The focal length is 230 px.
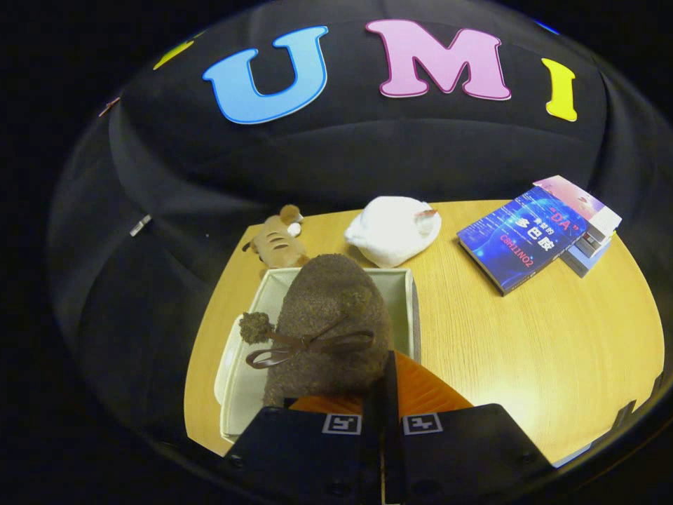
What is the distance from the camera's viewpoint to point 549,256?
28.3 centimetres

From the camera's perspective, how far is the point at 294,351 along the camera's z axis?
0.12 metres

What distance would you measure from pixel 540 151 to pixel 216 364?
1098mm

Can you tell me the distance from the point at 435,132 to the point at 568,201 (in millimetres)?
390

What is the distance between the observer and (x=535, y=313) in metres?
0.28

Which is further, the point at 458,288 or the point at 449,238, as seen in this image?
the point at 449,238

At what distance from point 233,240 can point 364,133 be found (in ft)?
2.07

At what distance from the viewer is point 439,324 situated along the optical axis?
34.2 cm

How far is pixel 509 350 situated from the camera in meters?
0.26

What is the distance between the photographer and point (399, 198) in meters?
0.42

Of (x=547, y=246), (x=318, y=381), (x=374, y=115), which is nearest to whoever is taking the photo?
(x=318, y=381)

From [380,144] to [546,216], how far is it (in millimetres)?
443

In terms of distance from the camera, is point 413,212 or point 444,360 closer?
point 444,360

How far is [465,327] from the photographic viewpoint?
12.55 inches

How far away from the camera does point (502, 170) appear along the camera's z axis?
20.31 inches

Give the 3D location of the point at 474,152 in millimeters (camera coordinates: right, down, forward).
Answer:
(361, -326, 492)

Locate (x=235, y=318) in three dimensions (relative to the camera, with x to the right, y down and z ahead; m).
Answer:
(-0.241, 0.169, 0.481)
